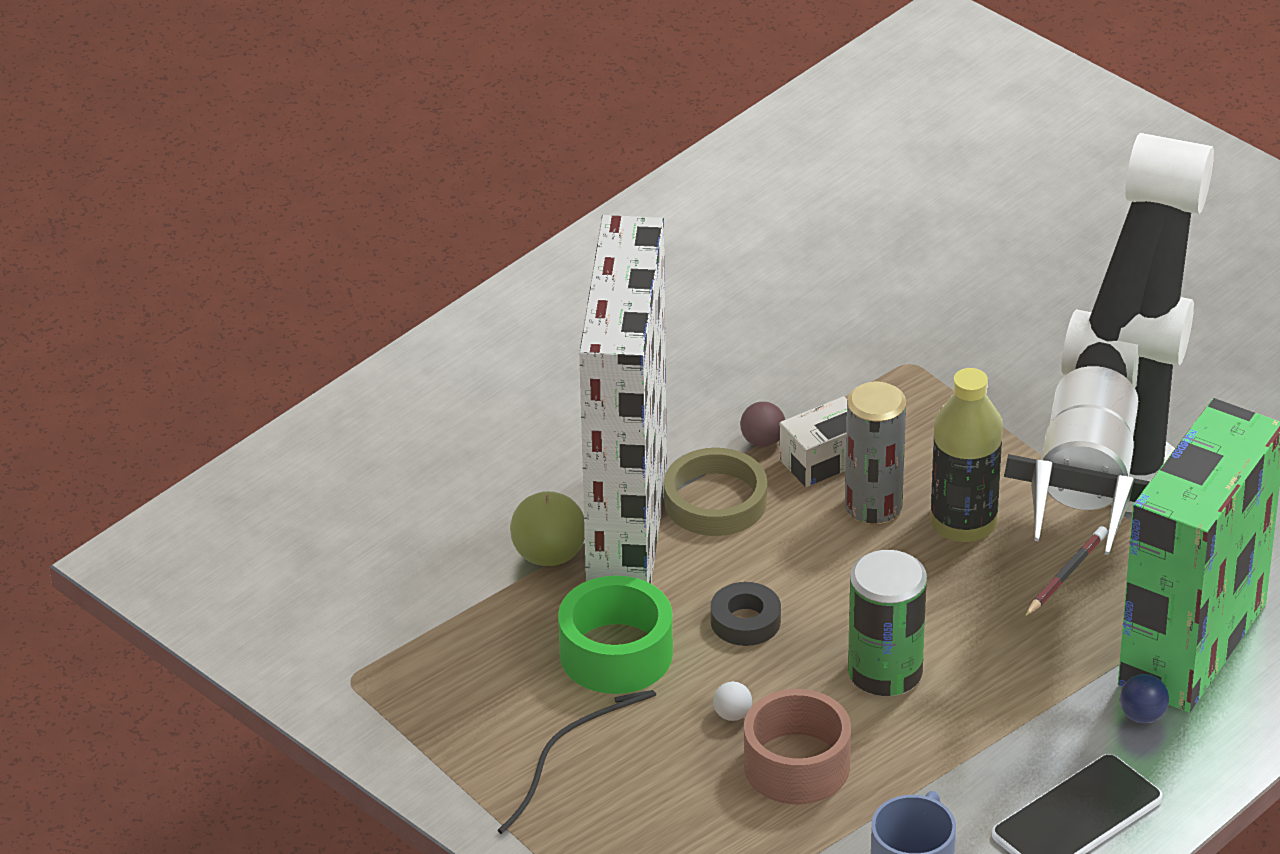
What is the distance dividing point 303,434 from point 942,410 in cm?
61.7

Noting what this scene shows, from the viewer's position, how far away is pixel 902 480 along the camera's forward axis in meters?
3.89

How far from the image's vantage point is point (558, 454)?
3985mm

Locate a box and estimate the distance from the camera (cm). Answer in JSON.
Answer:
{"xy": [624, 398], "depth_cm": 365.9}

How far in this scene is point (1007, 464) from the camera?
3.68 m

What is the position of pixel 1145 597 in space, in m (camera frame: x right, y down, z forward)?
(0.434, 0.146, 3.661)

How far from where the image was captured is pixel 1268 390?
13.255 ft

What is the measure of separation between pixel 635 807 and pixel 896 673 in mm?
263

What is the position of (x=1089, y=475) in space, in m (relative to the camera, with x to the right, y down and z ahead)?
(0.387, 0.042, 3.674)

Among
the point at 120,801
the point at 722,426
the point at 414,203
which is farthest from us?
the point at 414,203

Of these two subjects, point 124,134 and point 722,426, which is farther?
point 124,134

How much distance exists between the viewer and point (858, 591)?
3668 mm

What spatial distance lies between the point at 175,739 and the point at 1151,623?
4.350ft

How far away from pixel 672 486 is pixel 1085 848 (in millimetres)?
560

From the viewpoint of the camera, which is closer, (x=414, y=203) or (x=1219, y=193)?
(x=1219, y=193)

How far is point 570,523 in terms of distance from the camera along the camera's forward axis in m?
3.83

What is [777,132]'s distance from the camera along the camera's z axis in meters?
4.35

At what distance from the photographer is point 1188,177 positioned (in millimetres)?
3700
